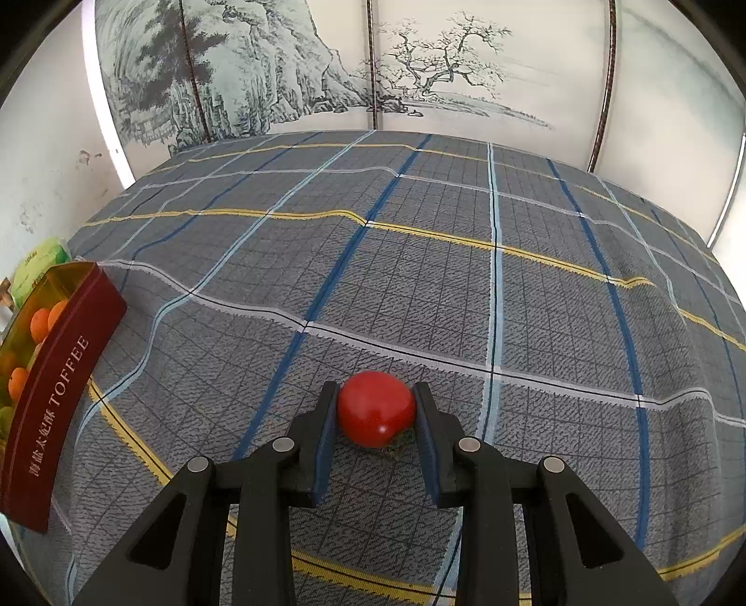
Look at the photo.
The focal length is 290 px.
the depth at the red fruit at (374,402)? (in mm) Depth: 103 mm.
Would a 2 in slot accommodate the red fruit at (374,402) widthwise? Yes.
